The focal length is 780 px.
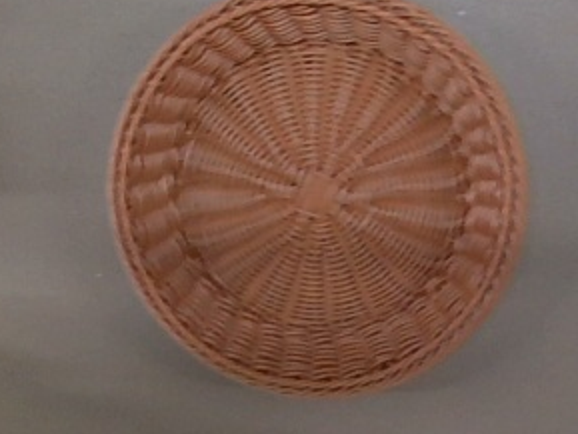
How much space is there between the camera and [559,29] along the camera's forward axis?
0.557 metres

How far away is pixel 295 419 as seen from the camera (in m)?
0.632

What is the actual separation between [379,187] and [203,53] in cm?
15.6

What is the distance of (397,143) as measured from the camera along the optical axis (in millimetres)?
570

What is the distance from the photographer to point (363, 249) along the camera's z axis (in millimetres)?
587

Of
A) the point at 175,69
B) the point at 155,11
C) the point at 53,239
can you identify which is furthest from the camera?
the point at 53,239

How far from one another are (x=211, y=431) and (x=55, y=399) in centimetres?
13.4

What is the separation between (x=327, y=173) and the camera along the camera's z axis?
0.580 metres

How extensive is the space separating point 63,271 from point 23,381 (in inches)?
4.13

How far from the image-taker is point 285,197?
588mm

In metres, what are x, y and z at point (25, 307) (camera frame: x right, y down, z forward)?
(-0.214, 0.075, 0.643)

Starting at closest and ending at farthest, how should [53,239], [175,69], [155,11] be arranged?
1. [175,69]
2. [155,11]
3. [53,239]

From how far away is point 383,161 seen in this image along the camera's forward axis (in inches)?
22.57

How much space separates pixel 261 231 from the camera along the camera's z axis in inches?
23.45

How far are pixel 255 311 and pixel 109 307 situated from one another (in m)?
0.122

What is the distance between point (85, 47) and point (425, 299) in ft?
1.032

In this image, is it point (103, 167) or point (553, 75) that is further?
point (103, 167)

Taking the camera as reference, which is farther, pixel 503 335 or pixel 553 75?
pixel 503 335

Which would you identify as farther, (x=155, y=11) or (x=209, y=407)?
(x=209, y=407)

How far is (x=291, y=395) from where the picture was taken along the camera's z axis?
0.569m

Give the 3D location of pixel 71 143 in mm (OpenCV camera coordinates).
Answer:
(-165, -55, 614)

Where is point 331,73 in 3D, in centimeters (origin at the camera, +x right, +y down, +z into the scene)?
(3.1, -10.2, 56.8)

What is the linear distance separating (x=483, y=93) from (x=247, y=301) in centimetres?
23.6
